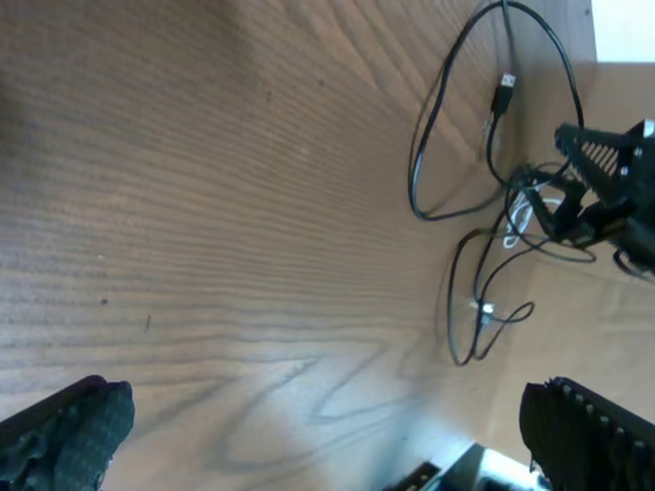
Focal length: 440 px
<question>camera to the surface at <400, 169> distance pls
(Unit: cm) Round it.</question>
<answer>About 33 cm</answer>
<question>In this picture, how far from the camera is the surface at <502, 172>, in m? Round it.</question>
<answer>About 0.55 m</answer>
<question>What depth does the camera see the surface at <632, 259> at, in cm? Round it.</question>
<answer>About 39 cm</answer>
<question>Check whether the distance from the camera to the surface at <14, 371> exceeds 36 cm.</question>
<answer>No</answer>
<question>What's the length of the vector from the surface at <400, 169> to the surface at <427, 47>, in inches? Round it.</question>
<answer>About 3 in</answer>
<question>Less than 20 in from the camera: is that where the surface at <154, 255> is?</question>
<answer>Yes</answer>
